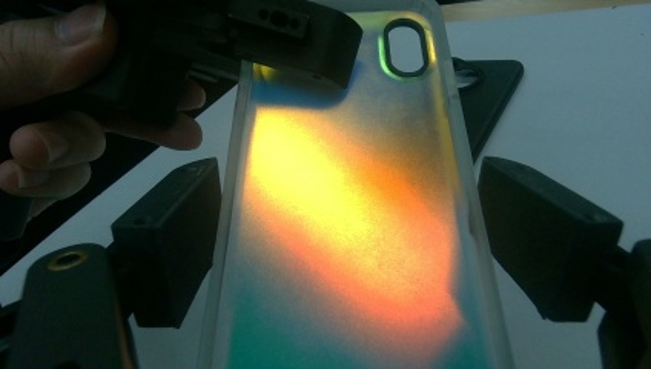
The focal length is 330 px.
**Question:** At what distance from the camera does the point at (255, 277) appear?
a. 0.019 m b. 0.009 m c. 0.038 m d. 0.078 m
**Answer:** d.

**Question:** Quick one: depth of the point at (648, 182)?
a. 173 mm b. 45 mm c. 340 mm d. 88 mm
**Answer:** a.

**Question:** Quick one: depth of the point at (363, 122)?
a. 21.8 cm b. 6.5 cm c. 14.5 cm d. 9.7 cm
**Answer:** d.

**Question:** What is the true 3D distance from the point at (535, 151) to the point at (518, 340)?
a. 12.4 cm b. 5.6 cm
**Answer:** a.

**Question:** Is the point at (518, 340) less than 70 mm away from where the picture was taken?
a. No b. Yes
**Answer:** a.

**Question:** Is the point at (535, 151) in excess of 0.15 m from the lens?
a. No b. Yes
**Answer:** b.

